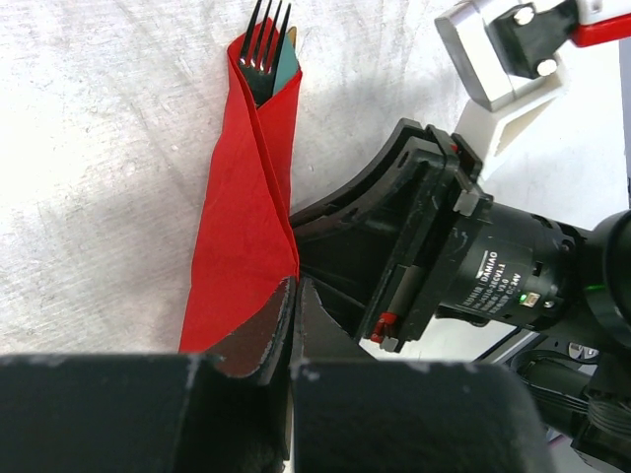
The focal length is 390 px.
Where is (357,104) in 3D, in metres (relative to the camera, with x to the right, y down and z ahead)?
(0.031, -0.095, 0.271)

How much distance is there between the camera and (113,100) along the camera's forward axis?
20.1cm

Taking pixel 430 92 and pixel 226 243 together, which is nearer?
pixel 226 243

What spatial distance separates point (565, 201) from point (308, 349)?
42.4 cm

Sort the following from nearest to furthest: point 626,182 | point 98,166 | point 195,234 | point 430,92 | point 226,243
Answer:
point 226,243 → point 98,166 → point 195,234 → point 430,92 → point 626,182

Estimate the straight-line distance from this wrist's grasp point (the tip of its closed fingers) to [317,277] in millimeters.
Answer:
44

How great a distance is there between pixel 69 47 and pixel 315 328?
193mm

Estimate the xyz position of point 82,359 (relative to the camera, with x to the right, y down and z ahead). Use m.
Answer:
(-0.020, 0.010, 0.033)

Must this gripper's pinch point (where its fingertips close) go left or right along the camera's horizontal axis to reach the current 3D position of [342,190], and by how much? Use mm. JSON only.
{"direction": "right", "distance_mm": 20}

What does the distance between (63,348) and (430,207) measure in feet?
0.651

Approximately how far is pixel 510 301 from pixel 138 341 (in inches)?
7.73

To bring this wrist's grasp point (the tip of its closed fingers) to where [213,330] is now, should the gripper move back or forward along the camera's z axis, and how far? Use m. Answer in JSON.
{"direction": "forward", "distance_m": 0.029}

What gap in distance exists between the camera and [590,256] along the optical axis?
0.156 m

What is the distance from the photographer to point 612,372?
7.30 inches

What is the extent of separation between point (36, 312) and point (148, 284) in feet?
0.178

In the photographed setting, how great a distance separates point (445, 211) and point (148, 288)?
165 mm

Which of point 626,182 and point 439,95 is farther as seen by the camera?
point 626,182

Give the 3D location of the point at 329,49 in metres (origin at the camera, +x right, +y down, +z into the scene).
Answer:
(0.011, -0.127, 0.256)

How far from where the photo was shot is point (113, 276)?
21.1cm

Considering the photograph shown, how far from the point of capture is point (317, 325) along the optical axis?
3.75 inches

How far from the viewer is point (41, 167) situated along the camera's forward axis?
0.190 m

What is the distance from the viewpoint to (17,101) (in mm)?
182

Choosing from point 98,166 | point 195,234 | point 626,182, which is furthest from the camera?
point 626,182

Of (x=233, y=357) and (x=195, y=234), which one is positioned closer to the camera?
(x=233, y=357)

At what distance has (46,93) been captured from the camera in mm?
187

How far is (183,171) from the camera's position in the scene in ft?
0.727

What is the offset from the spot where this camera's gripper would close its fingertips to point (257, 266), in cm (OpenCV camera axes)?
(-1.8, -0.6, 1.2)
